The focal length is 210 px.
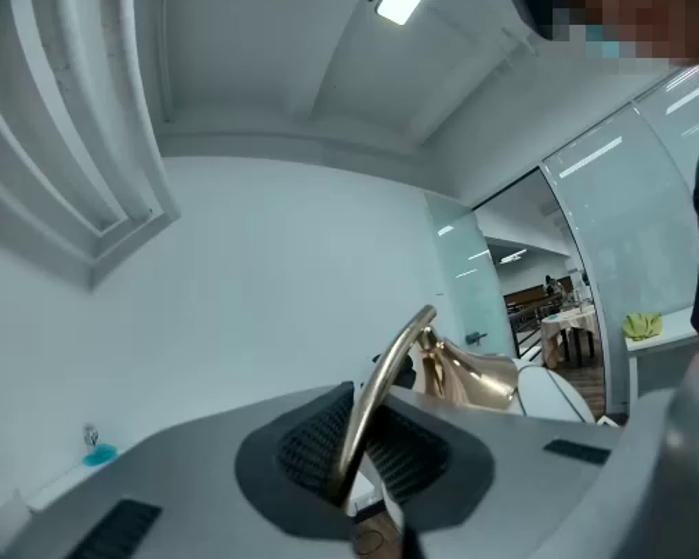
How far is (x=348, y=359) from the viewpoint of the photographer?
113.4 centimetres

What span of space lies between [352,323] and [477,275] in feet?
4.293

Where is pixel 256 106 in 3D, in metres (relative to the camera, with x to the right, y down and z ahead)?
(-0.869, -1.597, 1.508)

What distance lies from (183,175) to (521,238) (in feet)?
14.724

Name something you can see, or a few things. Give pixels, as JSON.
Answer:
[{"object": "stem", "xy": [373, 400]}]

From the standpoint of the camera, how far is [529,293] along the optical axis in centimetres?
477.6

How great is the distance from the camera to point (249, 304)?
101.2 cm

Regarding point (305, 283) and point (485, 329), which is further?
point (485, 329)

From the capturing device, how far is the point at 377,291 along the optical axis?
1.334 meters

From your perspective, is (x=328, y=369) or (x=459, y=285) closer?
(x=328, y=369)

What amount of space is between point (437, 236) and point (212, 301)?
67.70 inches

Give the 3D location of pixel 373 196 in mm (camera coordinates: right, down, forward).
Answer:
(189, -656, 1570)

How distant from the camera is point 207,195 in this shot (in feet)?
3.483

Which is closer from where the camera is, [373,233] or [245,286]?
[245,286]

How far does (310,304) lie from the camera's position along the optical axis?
3.736 feet

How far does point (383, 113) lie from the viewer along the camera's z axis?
6.395 feet

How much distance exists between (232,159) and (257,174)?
22.0cm

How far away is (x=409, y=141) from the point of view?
226.4cm
